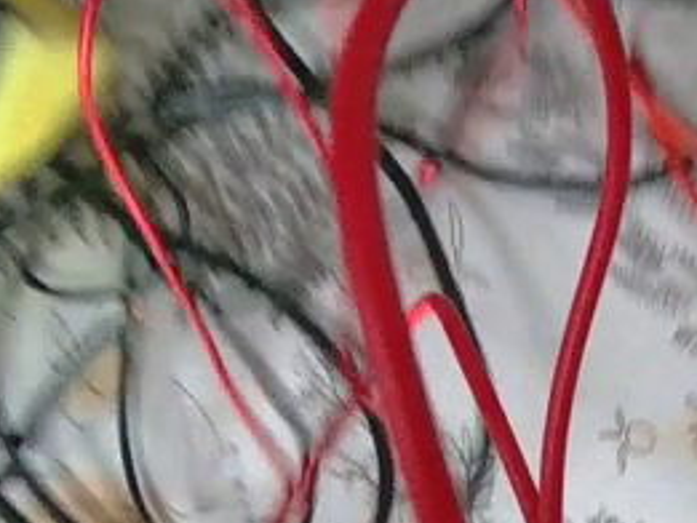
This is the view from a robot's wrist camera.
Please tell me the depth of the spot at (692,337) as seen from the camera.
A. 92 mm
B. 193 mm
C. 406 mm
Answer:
B. 193 mm
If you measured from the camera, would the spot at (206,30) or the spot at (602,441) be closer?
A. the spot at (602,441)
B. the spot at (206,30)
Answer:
A. the spot at (602,441)
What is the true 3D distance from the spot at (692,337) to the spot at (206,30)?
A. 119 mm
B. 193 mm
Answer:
A. 119 mm
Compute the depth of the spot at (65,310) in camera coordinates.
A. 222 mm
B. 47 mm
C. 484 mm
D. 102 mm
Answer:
A. 222 mm
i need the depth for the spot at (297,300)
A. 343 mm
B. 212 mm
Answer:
B. 212 mm
